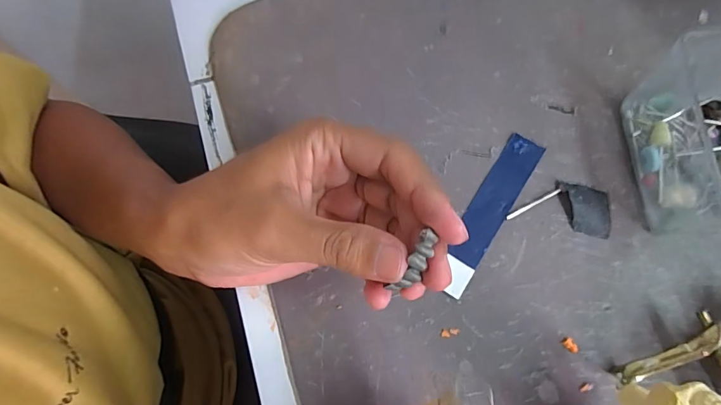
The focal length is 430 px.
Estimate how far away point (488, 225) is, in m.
0.243
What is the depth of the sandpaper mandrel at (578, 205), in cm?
24.5
